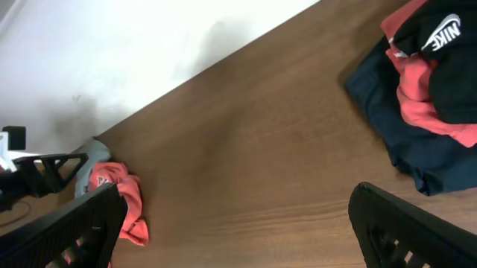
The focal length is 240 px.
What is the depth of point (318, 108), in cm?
45.8
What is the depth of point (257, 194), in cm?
49.1
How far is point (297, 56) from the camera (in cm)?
50.6
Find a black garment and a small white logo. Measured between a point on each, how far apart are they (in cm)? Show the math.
Black garment: at (428, 155), depth ≈ 30.5 cm
Small white logo: at (446, 33), depth ≈ 26.2 cm
Offset across the image ≈ 13.9 cm
Depth offset = 30.5 − 26.2 = 4.3 cm
Straight-line distance = √(offset across the image² + depth offset²) = √(13.9² + 4.3²) = 14.5 cm
